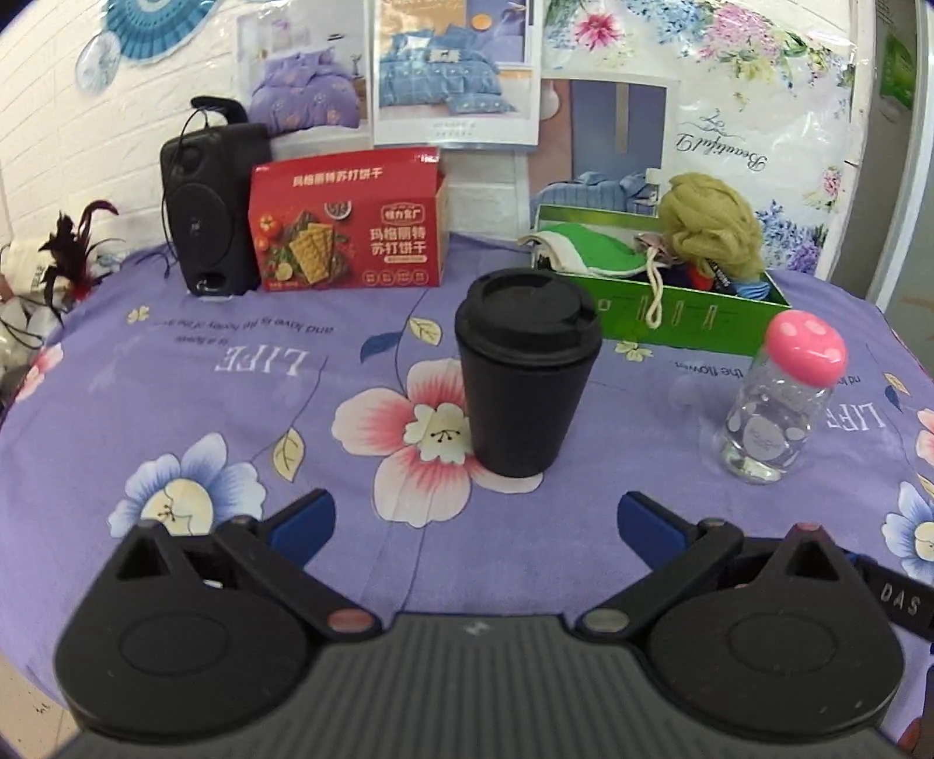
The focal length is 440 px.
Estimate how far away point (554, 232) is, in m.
0.429
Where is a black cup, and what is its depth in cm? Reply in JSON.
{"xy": [526, 327], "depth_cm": 21.9}
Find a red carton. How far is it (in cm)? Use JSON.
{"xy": [342, 219], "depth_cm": 44.4}
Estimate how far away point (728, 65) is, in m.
0.374
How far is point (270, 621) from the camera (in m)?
0.055
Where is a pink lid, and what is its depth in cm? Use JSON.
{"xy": [802, 344], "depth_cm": 22.3}
